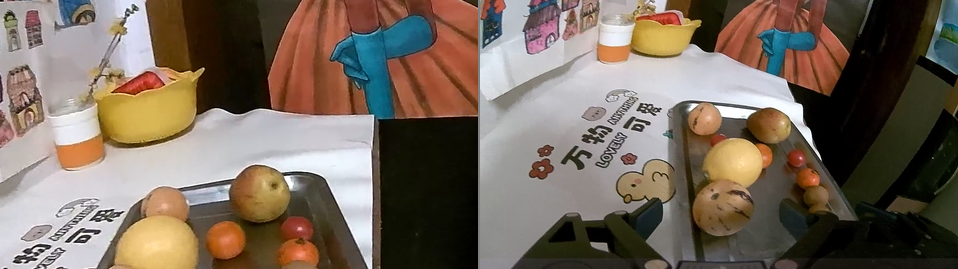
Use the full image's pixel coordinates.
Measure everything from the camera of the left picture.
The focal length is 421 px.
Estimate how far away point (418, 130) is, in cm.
99.1
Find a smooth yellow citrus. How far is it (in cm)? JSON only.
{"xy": [160, 252], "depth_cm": 29.1}
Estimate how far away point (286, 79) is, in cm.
101.4
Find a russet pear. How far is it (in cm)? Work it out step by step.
Position in the image: (260, 193)
Endpoints: (229, 194), (290, 194)
Size in pixels = 290 - 229 = 61 px
Actual size: about 5.5 cm
Distance from the camera = focal length * actual size / size in pixels = 421 * 5.5 / 61 = 38.0 cm
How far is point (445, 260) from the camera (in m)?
1.13
